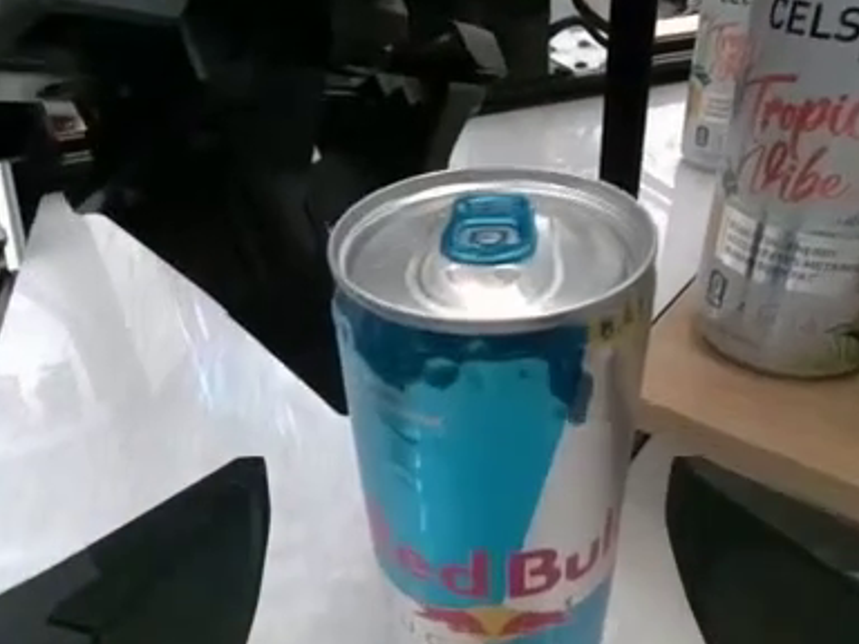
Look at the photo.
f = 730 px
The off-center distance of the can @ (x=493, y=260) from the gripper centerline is 0.1 in to the right.
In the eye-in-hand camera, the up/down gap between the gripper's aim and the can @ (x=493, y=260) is 1.3 in up.
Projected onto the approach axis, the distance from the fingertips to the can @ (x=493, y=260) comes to 0.5 in.
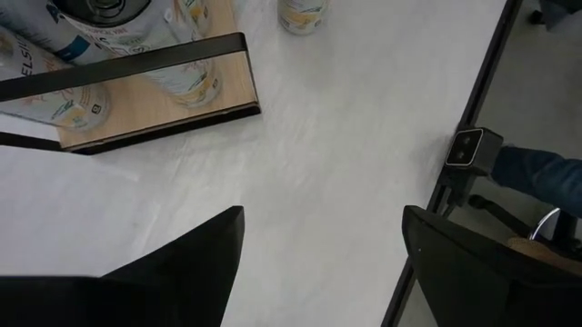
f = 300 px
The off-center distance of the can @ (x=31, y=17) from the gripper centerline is 7.8 in to the left.
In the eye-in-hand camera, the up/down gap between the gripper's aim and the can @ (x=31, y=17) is 3.3 in up.
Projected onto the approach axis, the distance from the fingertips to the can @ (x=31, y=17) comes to 5.4 in.
